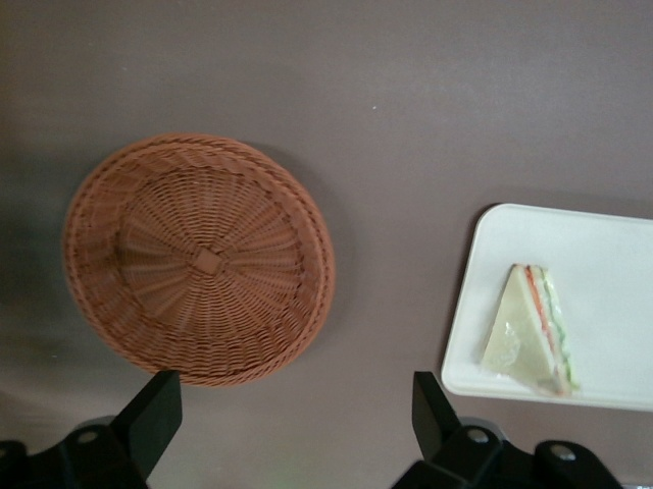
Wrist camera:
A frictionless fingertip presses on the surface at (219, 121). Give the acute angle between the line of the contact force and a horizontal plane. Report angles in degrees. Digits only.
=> 90
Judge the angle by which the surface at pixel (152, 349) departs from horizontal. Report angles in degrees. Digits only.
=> 56
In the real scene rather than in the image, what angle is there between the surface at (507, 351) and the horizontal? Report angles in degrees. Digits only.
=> 2
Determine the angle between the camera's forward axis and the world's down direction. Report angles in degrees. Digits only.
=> 18
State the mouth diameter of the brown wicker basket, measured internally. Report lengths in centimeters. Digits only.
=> 27.2
